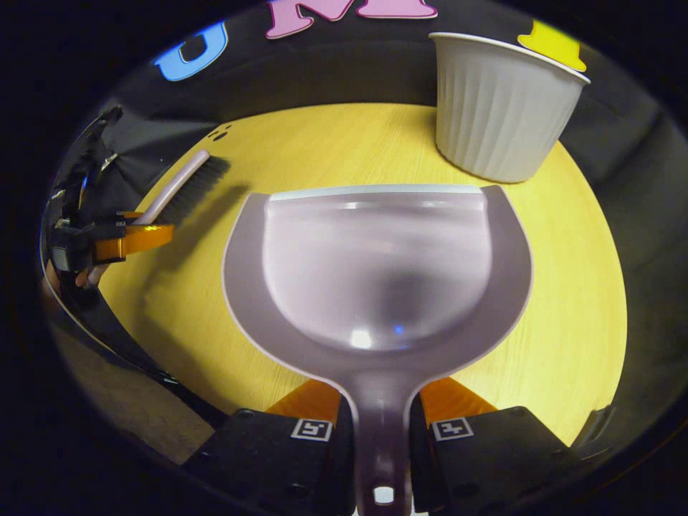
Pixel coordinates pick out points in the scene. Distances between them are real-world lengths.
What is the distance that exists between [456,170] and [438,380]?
276 millimetres

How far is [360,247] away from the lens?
177 millimetres

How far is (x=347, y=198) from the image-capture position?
0.592 feet

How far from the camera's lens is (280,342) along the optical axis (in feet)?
0.434

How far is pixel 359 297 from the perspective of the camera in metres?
0.165

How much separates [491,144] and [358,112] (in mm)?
310

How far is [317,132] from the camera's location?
0.354 m

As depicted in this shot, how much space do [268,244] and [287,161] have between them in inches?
8.11

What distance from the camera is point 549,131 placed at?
12.4 centimetres

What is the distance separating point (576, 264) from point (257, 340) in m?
0.312

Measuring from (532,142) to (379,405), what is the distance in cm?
28.9

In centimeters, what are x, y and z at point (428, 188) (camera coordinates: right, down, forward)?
(6.6, -6.4, 16.7)

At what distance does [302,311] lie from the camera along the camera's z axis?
0.167 meters

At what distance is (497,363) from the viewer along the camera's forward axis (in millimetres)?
141

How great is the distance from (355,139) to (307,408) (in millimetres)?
380

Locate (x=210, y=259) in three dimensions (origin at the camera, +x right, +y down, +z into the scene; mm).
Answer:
(-177, 1, 265)

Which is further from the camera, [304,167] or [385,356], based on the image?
[304,167]

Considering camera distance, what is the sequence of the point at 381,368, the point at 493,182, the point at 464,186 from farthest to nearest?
the point at 493,182
the point at 464,186
the point at 381,368

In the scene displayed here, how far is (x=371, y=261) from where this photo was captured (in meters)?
0.173

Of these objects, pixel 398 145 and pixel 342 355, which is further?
pixel 398 145

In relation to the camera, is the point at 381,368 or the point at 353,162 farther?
the point at 353,162

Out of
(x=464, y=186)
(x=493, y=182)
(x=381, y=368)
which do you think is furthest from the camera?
(x=493, y=182)

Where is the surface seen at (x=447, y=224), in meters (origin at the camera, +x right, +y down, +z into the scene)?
(0.081, -0.031, 0.167)
